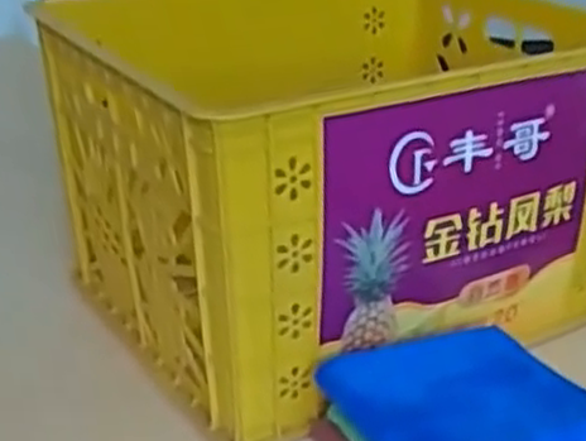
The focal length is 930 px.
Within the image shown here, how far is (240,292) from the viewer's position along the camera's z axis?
2.364ft

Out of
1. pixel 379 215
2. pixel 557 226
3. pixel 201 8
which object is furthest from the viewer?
pixel 201 8

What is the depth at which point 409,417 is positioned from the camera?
2.189ft

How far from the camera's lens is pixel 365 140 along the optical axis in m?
0.714

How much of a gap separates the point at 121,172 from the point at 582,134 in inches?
16.55

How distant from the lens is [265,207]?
67.4cm

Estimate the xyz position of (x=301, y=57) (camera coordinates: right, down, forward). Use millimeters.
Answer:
(11, -196, 1145)

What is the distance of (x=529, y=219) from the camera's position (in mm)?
839

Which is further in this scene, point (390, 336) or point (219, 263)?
point (390, 336)

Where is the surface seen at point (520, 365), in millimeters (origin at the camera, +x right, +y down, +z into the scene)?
(189, 120, 750)

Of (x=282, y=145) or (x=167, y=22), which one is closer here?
(x=282, y=145)

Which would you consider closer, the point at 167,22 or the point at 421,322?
the point at 421,322

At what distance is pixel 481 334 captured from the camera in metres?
0.792

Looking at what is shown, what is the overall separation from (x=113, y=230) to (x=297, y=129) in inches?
12.82

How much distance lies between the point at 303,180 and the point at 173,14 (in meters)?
0.491

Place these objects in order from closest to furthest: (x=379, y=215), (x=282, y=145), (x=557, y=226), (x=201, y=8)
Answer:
(x=282, y=145), (x=379, y=215), (x=557, y=226), (x=201, y=8)

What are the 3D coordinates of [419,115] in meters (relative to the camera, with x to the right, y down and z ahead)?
(0.099, -0.082, 0.728)

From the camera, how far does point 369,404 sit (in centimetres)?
68.2

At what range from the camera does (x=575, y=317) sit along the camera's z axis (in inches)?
36.86

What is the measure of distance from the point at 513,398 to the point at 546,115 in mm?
261

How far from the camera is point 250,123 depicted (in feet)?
2.090

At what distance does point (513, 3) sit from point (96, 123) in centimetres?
48.3

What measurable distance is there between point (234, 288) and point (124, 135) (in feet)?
0.592
